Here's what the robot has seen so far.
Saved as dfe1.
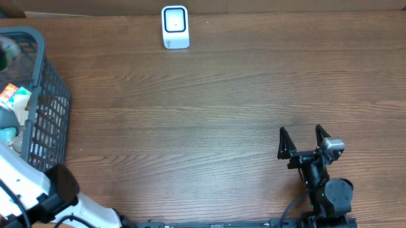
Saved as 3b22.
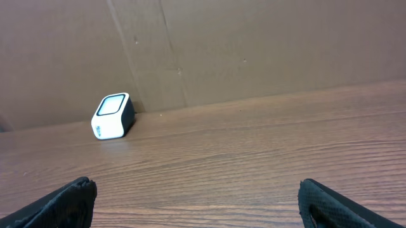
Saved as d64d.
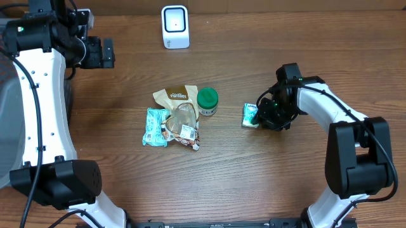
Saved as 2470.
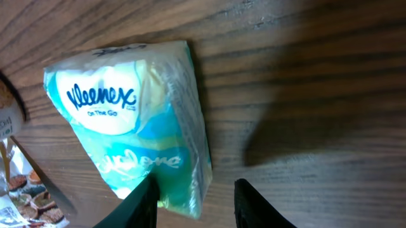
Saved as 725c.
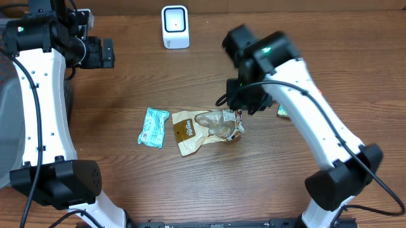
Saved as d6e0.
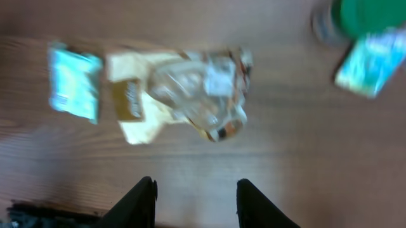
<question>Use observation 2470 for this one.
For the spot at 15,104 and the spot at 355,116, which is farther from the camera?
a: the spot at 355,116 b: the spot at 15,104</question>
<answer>b</answer>
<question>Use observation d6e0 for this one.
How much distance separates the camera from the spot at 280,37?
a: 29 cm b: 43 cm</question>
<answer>a</answer>
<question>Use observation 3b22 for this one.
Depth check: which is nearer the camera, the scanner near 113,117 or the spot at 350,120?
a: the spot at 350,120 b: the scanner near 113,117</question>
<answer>a</answer>
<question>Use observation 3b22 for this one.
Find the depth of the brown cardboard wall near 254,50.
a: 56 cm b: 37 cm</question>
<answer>a</answer>
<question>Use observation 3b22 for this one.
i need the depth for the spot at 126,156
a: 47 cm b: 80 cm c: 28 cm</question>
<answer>a</answer>
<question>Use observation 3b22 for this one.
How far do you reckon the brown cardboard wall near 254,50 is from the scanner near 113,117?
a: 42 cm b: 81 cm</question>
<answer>a</answer>
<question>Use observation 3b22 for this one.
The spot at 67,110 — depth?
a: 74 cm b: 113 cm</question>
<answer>a</answer>
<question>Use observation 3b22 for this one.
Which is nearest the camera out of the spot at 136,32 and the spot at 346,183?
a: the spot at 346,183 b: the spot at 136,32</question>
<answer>a</answer>
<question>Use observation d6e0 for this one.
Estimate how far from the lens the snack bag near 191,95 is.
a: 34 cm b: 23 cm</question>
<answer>a</answer>
